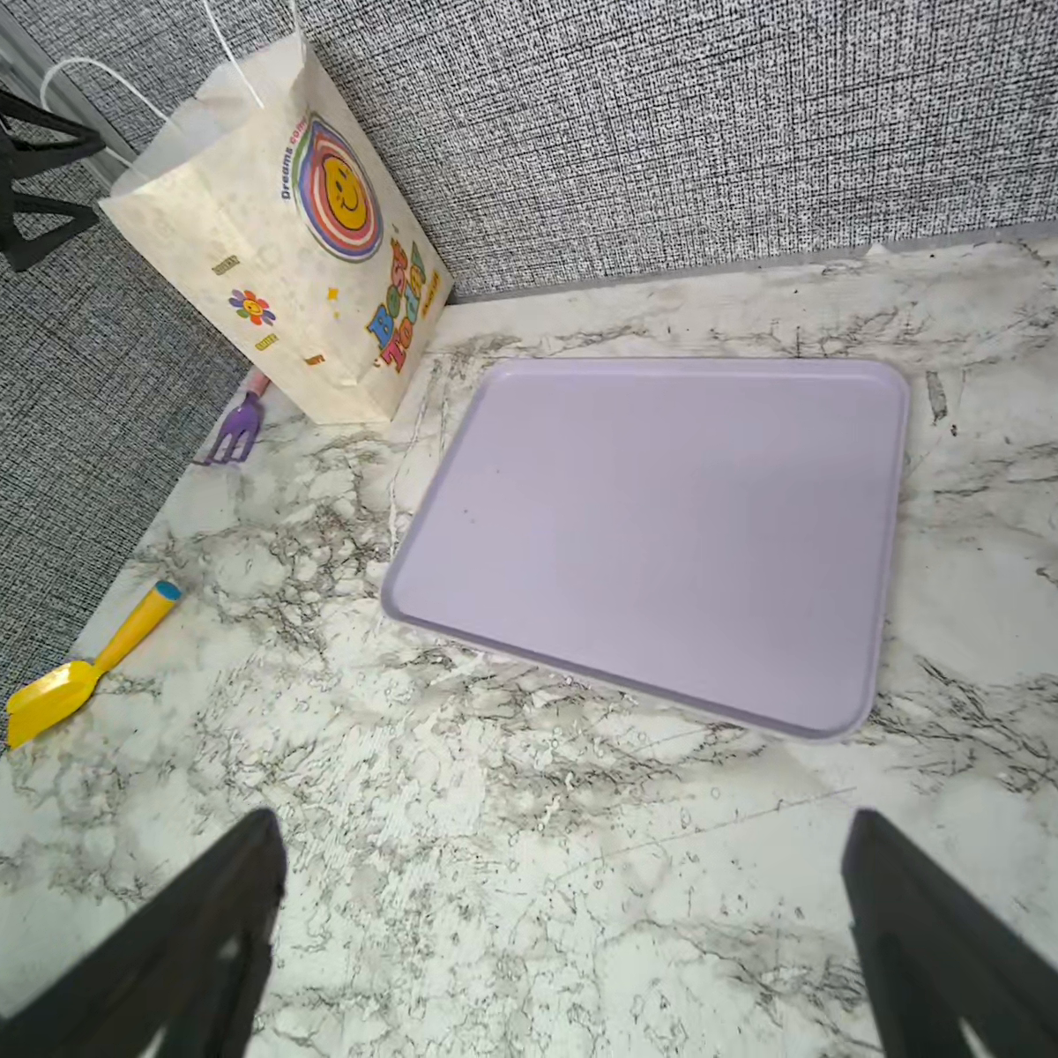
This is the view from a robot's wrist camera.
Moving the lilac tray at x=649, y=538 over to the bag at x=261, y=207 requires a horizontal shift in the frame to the left.
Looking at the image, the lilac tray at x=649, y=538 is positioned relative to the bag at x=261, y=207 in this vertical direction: down.
